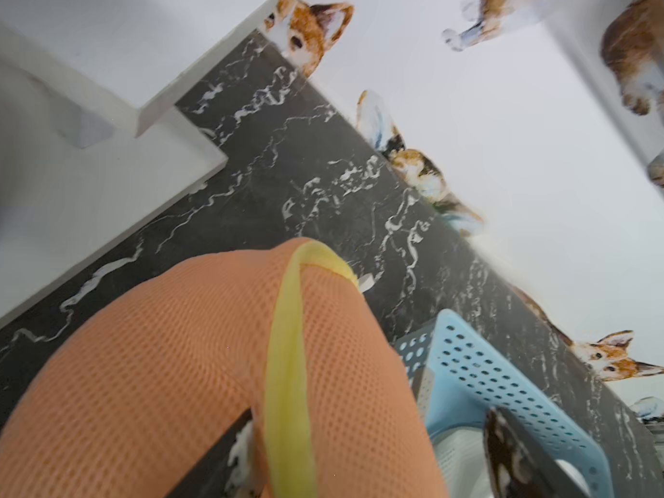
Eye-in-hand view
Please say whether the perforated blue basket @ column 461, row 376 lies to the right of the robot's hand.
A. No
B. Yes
B

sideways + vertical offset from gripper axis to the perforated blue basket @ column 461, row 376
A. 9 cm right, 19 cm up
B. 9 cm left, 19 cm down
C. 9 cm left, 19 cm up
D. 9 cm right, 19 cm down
D

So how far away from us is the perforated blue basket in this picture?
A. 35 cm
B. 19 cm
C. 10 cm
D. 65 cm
A

